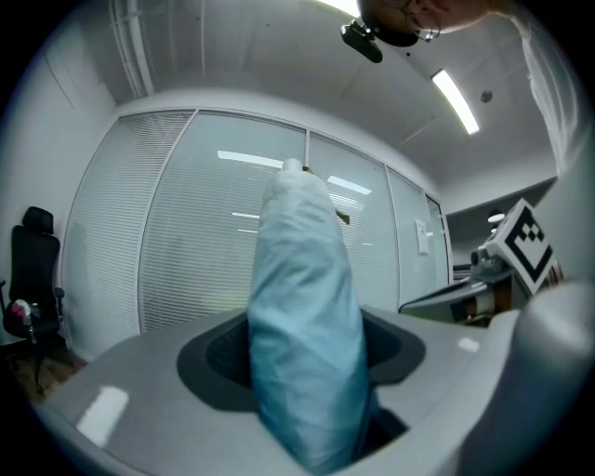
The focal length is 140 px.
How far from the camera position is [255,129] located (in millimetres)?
1029

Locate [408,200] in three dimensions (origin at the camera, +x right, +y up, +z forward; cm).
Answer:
(149.6, 51.4, 162.9)

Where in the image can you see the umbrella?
(303, 317)

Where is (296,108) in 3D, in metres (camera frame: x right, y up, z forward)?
(-0.051, 1.463, 1.252)

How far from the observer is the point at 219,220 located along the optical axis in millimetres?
816

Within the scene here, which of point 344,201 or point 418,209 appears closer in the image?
point 344,201

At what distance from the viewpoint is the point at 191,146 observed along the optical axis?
810 mm

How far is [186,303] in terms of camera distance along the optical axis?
652mm

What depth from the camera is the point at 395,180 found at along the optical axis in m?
1.60

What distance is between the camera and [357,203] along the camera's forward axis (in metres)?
1.24

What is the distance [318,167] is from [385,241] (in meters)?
0.96

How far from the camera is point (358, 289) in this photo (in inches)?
42.00

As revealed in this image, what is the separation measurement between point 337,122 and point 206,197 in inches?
67.78

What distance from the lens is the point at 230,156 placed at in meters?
0.91

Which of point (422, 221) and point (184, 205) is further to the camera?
point (422, 221)

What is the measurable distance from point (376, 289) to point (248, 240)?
114.3cm

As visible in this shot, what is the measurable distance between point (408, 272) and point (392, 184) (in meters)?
1.11

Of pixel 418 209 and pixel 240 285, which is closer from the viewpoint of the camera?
pixel 240 285
